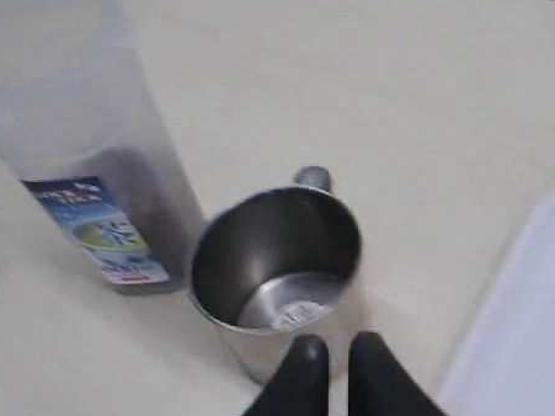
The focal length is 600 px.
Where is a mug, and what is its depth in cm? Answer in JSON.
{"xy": [276, 259], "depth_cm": 35.5}
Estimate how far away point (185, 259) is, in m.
0.360
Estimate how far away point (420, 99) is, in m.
0.459
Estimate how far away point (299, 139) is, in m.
0.447
